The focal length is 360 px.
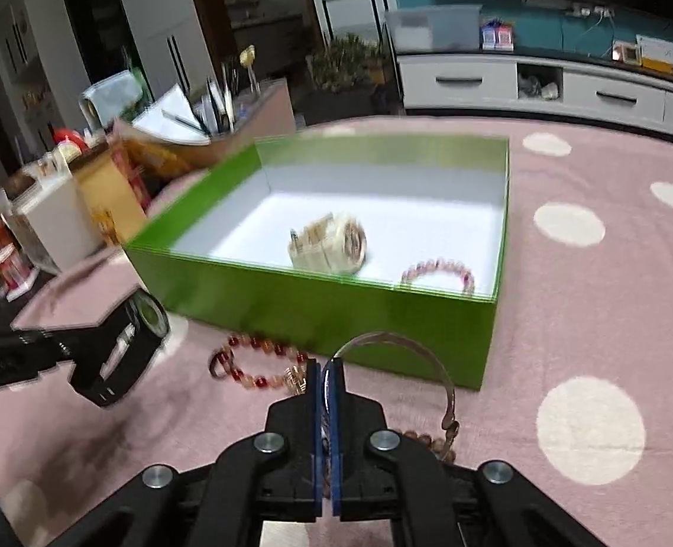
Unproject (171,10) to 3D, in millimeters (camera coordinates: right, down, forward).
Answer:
(-1234, -2001, 2016)

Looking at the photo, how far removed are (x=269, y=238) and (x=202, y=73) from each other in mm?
2660

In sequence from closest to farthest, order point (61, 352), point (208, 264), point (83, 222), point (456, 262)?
point (61, 352), point (208, 264), point (456, 262), point (83, 222)

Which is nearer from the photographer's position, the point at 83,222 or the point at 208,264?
the point at 208,264

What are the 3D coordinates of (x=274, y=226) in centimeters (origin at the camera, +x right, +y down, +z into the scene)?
(-6.4, -4.9, 37.3)

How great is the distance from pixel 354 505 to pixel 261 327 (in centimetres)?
18.5

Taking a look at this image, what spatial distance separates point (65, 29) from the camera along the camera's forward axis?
7.224ft

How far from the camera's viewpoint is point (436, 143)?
30.9 cm

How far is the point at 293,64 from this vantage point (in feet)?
11.033

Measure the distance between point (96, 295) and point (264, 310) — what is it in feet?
0.857

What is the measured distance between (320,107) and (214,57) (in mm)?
1213

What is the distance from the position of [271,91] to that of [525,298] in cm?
48.7

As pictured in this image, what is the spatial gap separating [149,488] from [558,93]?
6.589 feet

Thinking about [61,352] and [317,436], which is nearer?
[317,436]

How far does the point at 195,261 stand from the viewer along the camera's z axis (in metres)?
0.221

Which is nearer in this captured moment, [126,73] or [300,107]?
[126,73]

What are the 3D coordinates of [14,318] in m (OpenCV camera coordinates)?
(-0.464, 0.064, 0.369)

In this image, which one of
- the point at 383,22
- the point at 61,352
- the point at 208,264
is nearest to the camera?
the point at 61,352

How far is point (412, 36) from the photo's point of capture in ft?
4.943

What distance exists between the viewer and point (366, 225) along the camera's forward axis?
13.42 inches

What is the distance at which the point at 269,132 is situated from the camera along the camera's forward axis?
0.552 meters

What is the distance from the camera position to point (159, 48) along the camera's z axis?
228.4cm

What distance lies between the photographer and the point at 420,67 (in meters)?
1.572
